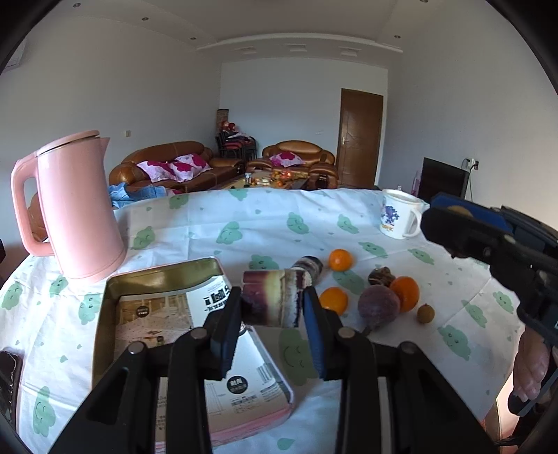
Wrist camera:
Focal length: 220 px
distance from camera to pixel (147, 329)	20 cm
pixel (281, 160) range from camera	341 cm
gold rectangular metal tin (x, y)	(157, 279)
